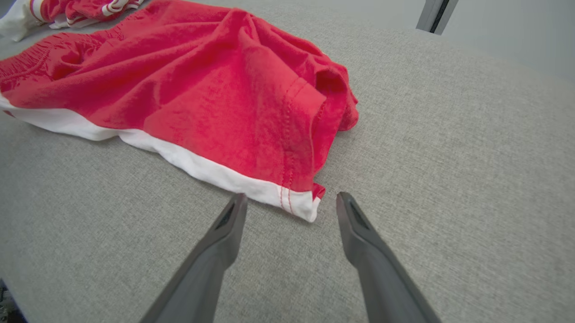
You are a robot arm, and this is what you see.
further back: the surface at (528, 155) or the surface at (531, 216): the surface at (528, 155)
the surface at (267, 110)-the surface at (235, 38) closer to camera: the surface at (267, 110)
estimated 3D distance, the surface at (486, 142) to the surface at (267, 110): 16.7 centimeters
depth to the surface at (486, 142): 16.1 centimeters
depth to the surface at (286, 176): 10.9 centimeters
